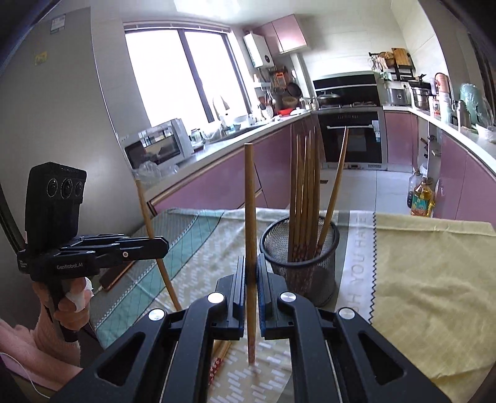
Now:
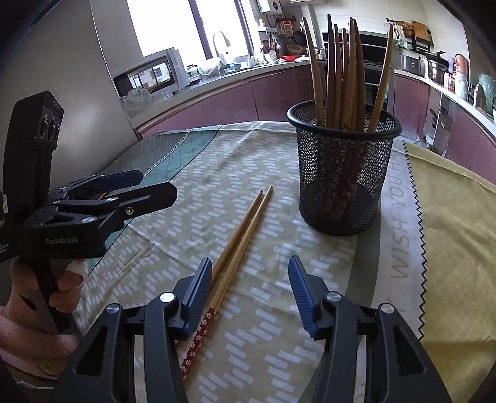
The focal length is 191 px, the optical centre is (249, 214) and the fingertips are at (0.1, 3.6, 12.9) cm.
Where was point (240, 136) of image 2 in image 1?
[238, 224]
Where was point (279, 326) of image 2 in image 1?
[260, 368]
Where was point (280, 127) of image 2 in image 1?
[270, 215]
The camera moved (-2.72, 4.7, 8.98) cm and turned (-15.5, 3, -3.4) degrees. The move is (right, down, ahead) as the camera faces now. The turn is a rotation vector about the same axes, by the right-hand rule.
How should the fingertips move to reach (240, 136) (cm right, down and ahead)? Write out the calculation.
Match in image 1: (238, 224)
Lens distortion: too large to triangulate
Estimated depth ≈ 32.1 cm
Right of the camera ≈ -1.5 cm
Down from the camera ≈ -14.0 cm
From the fingertips = (right, down, depth) − fingertips = (-1.5, -14.0, 32.1) − (0.1, 3.6, 12.9) = (-1.6, -17.6, 19.2) cm
If I closed now, would that point be between the fingertips? no
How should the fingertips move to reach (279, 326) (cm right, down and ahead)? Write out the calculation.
Match in image 1: (260, 368)
Lens distortion: too large to triangulate
Estimated depth ≈ 11.6 cm
Right of the camera ≈ 2.1 cm
Down from the camera ≈ 7.9 cm
From the fingertips = (right, down, depth) − fingertips = (2.1, 7.9, 11.6) − (0.1, 3.6, 12.9) = (2.0, 4.3, -1.3) cm
If I closed now, would that point be between the fingertips? no
